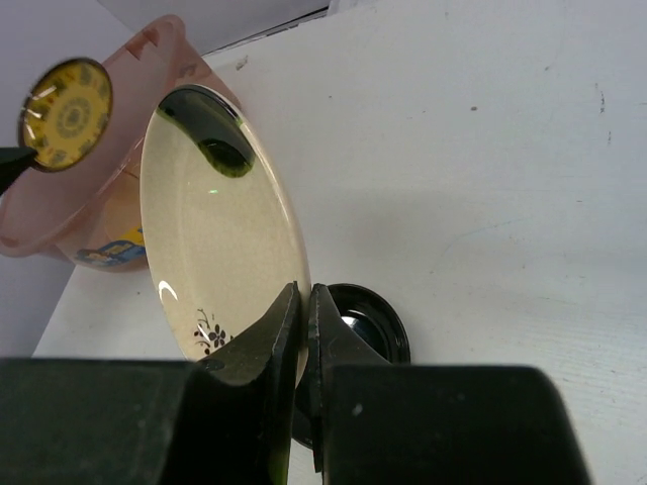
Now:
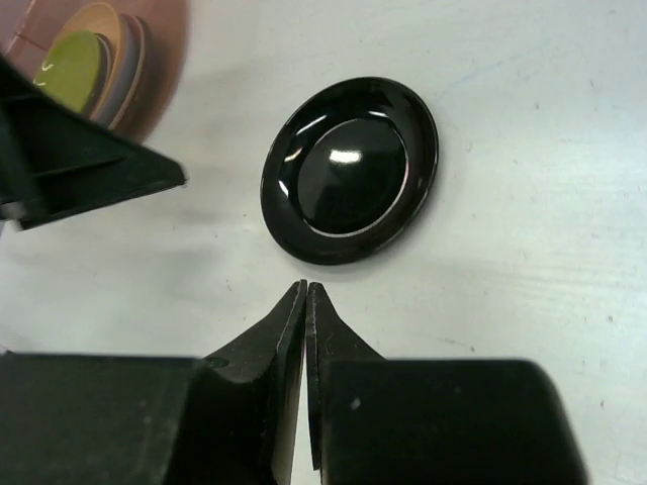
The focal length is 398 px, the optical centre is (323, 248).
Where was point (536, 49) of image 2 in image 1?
[523, 220]
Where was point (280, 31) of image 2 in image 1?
[321, 166]
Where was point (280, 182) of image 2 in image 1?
hidden
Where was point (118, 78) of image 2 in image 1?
hidden
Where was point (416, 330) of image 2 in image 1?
hidden
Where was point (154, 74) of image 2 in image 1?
hidden
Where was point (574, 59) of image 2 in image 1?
[551, 234]
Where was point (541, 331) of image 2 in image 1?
hidden
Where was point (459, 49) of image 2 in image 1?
[464, 209]
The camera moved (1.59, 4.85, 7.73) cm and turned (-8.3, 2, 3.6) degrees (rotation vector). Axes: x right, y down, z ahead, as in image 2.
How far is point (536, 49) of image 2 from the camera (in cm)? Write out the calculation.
Same point in image 1: (523, 220)
Lens distortion: small
With the camera's turn undone = (523, 220) rotated by (8.3, -2, -3.6) degrees = (506, 150)
Parallax in y = 150 - 49 = 101 px
Pixels from centre = 150 - 248 = -98 px
Depth = (focal length × move down - pixels from centre × move ahead) / parallax = (398 × 4.85 - (-98) × 7.73) / 101 = (1930.3 - (-757.54)) / 101 = 2687.84 / 101 = 26.6 cm
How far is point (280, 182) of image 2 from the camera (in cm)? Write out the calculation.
Same point in image 1: hidden, so can't triangulate
Estimated depth ≈ 33.1 cm
